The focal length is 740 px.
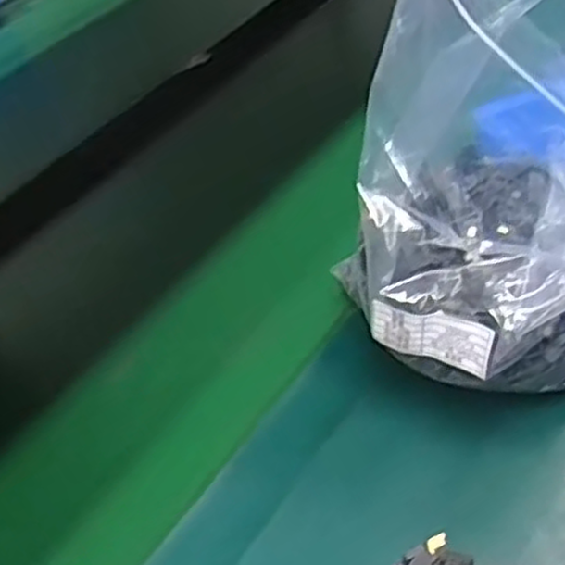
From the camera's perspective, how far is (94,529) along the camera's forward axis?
452 mm

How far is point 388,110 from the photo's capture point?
39.9 cm

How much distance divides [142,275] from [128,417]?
0.205m

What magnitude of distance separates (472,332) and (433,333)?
2.4 cm

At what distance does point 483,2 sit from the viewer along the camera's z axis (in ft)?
1.252

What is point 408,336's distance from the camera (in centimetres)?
41.9

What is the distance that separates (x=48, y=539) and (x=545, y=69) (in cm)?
39.9

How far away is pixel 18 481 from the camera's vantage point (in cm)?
49.1

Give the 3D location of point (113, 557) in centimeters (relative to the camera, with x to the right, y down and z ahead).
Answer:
(-9.8, 16.2, 43.6)

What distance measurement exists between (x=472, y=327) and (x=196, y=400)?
0.664ft

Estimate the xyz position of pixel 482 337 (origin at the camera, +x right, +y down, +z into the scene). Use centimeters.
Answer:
(11.0, 3.0, 39.7)

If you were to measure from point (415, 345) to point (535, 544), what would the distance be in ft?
0.444

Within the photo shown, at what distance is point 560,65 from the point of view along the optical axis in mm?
424

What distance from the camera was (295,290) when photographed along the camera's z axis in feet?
1.866

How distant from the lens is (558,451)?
16.95 inches

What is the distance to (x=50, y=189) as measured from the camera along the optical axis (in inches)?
30.42

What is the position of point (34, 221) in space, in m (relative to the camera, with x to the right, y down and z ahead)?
(-0.219, -0.048, 0.744)

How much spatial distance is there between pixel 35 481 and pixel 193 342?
13.9 cm
